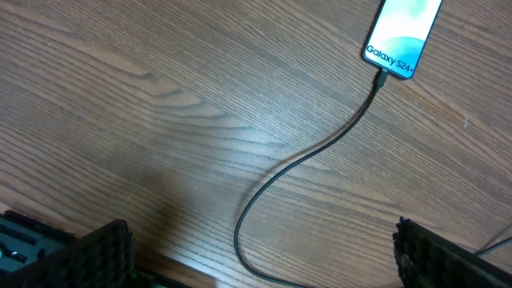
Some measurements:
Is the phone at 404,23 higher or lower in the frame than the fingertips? higher
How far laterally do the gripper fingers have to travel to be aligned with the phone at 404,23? right 194mm
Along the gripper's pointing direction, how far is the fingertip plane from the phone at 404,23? 302mm
